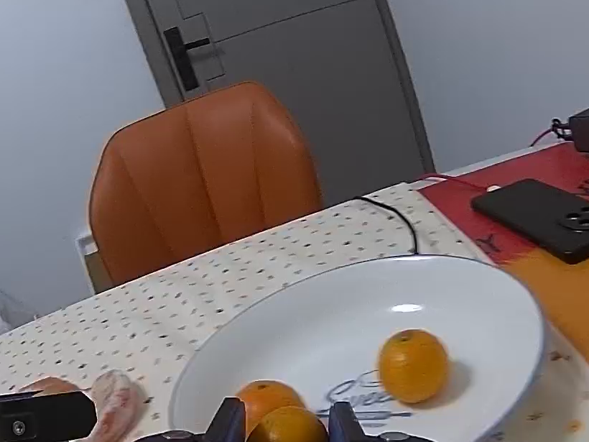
Prompt: If you sort the black phone at (572, 226) and the small orange fruit at (412, 359) by negative x ascending, which is at index 0, the small orange fruit at (412, 359) or the black phone at (572, 226)?
Response: The black phone

Prompt: If a vertical line is drawn on the image halfway between the black phone at (572, 226) and the small orange fruit at (412, 359), is the black phone at (572, 226) to its right or left?
Response: Right

Prompt: In pixel coordinates with the origin at the top-left and y increasing downward, which has the larger y value: the black phone at (572, 226) or the small orange fruit at (412, 359)?
Response: The small orange fruit

